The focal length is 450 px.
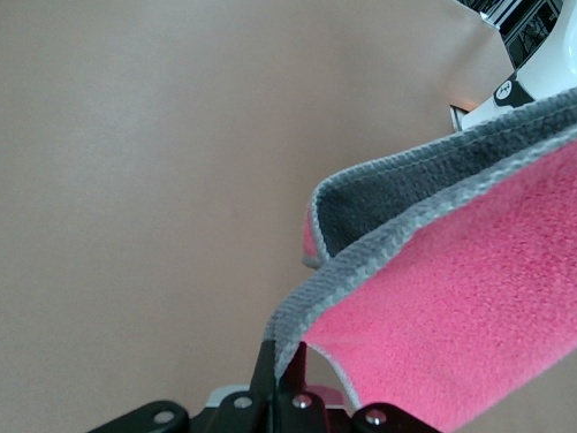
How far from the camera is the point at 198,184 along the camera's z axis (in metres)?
0.546

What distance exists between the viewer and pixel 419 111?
2.797 feet

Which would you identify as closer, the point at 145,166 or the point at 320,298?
the point at 320,298

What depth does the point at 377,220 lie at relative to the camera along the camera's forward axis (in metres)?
0.171

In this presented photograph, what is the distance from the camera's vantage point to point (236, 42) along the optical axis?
738 millimetres

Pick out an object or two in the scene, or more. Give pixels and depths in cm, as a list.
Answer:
- towel (515, 275): 17.3 cm

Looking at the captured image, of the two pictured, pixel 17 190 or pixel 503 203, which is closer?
pixel 503 203

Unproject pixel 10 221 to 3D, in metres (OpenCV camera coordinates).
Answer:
(-0.263, 0.005, 0.435)

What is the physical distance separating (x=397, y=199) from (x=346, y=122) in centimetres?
58.8

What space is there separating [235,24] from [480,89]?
1.979 feet

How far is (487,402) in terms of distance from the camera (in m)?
0.188

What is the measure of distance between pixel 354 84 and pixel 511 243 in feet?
2.267

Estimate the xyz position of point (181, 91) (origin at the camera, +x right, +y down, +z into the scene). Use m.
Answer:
(-0.148, -0.174, 0.621)

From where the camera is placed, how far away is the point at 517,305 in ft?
0.578

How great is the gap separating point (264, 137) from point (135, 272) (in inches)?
10.79

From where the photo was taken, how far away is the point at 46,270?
1.391 ft

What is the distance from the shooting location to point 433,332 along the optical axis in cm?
18.7
